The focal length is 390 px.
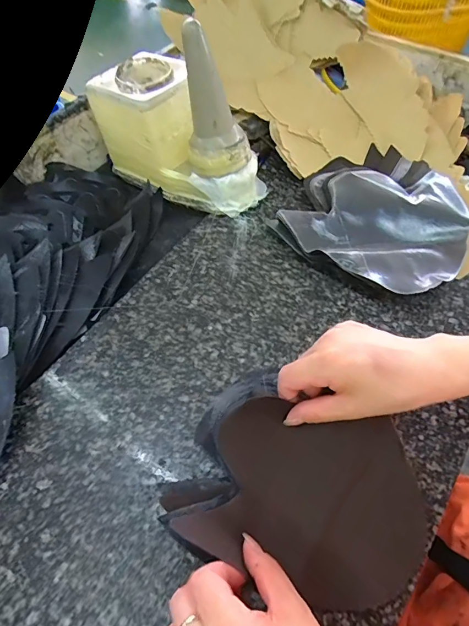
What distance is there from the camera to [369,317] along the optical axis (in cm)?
39.5

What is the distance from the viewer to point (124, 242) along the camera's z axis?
0.449 metres

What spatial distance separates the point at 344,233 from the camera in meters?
0.413

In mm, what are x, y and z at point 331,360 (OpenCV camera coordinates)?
(70, 34, 283)

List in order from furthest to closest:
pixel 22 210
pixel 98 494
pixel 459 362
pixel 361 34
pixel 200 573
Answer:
pixel 361 34
pixel 22 210
pixel 98 494
pixel 459 362
pixel 200 573

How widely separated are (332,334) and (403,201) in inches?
8.16

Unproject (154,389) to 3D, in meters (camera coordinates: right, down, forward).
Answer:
(-0.074, 0.070, 0.360)

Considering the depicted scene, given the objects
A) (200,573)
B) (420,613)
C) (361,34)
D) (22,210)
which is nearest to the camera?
(200,573)

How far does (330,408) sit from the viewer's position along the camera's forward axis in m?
0.302

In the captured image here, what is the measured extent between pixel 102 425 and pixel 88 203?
0.931 ft

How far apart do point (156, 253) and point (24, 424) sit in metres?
0.231

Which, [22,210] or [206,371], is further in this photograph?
[22,210]

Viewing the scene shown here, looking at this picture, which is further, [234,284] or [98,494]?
[234,284]

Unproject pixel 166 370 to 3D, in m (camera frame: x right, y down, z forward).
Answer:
(-0.065, 0.055, 0.370)

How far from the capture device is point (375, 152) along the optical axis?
50.6 cm

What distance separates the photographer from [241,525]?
0.290 m

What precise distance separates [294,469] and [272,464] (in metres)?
0.017

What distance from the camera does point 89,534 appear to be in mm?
299

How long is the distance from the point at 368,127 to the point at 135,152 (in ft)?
0.997

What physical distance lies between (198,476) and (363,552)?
134 millimetres

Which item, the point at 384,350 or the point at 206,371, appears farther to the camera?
the point at 206,371

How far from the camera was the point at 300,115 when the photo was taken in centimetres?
51.2

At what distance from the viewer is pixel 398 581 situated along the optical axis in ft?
0.911
